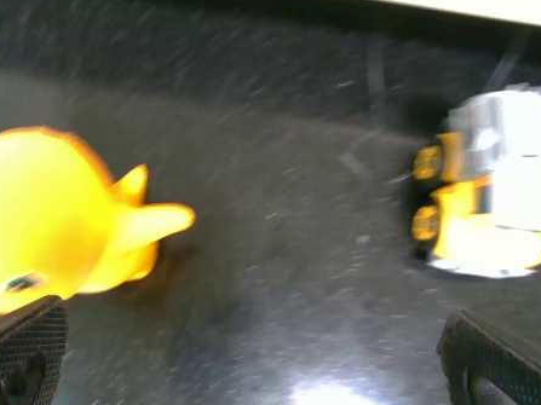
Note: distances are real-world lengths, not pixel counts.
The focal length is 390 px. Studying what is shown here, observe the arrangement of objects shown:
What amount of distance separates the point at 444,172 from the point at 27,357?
251mm

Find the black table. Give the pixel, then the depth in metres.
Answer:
[278,98], 0.297 metres

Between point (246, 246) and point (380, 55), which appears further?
point (380, 55)

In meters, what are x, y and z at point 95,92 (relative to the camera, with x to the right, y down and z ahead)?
(-0.131, -0.082, 0.282)

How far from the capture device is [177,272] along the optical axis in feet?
0.816

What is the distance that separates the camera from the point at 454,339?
97mm

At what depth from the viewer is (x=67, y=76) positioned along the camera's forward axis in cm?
28.3

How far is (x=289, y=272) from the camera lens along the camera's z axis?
10.12 inches

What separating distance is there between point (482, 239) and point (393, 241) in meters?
0.054

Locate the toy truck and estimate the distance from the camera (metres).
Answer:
(496, 187), 0.220 metres

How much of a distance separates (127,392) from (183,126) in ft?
0.588

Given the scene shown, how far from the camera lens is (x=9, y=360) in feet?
0.237

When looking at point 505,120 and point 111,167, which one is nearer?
point 505,120

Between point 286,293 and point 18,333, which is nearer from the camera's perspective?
point 18,333

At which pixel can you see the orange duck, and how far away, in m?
(38, 236), 0.125 m

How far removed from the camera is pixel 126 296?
0.240m

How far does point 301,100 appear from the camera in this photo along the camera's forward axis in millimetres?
298

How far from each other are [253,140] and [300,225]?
70 millimetres

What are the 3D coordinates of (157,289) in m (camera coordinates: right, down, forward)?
(-0.072, 0.056, 0.244)

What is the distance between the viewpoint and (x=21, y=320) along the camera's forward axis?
78 millimetres
